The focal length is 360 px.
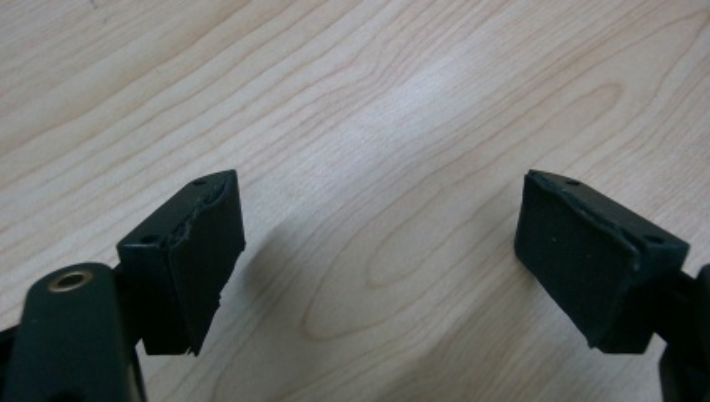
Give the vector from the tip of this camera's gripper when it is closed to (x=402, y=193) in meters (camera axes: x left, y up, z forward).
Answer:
(-0.004, 0.009, -0.004)

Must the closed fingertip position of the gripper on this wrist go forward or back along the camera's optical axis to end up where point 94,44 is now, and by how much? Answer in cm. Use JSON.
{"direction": "forward", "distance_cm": 2.8}

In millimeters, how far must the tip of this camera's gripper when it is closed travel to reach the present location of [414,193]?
12

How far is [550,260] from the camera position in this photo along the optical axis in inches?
3.14

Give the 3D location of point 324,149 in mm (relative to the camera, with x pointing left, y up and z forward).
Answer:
(9, 16, 116)

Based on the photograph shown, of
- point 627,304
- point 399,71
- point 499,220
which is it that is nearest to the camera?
point 627,304

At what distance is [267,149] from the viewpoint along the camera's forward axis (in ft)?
0.386

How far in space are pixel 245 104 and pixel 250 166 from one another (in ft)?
0.079

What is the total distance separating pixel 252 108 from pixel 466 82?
0.240 ft

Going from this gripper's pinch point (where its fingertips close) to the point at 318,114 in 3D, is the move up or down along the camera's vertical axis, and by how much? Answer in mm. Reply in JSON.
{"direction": "up", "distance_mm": 35}

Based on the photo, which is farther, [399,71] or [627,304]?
[399,71]

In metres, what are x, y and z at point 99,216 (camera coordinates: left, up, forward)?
(0.080, -0.005, 0.113)

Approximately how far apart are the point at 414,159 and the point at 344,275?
0.136 feet

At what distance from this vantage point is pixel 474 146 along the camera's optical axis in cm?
11.2

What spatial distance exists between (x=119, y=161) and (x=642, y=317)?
14.4 centimetres

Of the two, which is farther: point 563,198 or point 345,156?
point 345,156

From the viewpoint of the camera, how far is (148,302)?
6.3 cm

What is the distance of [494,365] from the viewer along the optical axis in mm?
90

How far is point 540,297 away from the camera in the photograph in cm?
9.5

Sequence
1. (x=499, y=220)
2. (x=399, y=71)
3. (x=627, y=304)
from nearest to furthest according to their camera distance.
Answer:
(x=627, y=304) → (x=499, y=220) → (x=399, y=71)

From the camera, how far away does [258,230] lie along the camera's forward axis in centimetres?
10.8

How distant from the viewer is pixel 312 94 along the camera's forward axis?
12.4cm

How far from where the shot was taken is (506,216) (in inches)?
4.07

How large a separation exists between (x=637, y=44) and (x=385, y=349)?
0.131 m

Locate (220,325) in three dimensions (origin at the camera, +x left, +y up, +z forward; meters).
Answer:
(0.036, -0.034, 0.099)

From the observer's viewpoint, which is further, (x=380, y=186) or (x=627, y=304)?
(x=380, y=186)

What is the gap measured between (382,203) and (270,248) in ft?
0.116
